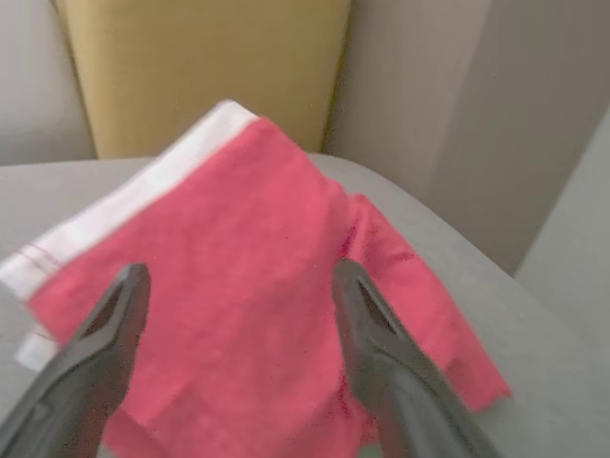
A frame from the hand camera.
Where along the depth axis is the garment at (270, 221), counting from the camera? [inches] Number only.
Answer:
8
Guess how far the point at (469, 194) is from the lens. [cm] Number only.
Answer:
58
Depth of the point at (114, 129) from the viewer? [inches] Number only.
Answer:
21
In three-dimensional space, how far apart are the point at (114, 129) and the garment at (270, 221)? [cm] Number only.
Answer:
41
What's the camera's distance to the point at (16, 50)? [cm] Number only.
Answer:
70
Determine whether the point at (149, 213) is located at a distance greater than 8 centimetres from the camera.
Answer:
Yep.
